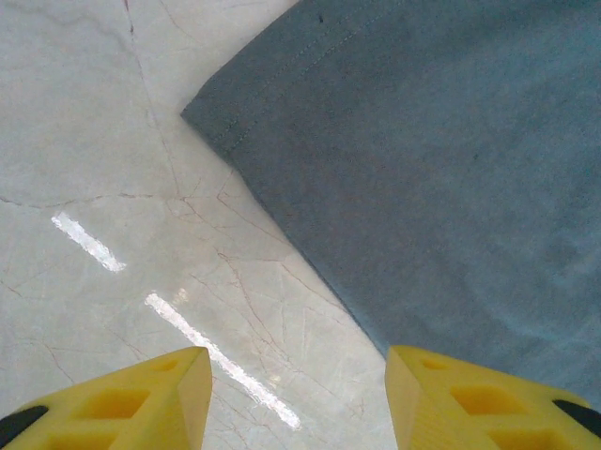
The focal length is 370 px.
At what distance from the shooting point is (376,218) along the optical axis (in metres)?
0.16

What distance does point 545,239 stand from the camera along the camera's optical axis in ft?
0.60

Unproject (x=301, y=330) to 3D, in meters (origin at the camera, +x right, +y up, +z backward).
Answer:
(0.003, -0.048, -0.169)

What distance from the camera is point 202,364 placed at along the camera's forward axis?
0.09 metres

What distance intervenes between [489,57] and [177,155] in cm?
13.6

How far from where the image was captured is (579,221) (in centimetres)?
18.5

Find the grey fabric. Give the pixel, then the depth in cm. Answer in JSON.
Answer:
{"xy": [432, 187], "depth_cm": 16.4}

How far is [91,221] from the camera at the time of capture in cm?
14.0

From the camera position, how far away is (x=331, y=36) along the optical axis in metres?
0.14

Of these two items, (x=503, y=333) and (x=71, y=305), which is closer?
(x=71, y=305)

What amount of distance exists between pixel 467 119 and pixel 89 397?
0.17 meters

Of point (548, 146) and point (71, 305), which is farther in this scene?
point (548, 146)

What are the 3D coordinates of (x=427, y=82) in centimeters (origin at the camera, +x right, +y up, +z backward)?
(5.5, 6.0, -15.2)

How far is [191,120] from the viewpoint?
13.9cm

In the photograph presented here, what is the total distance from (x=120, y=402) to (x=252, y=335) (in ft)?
0.31

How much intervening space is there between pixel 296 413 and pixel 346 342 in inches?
1.73

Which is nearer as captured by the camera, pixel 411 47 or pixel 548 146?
pixel 411 47

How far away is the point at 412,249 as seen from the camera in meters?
0.17
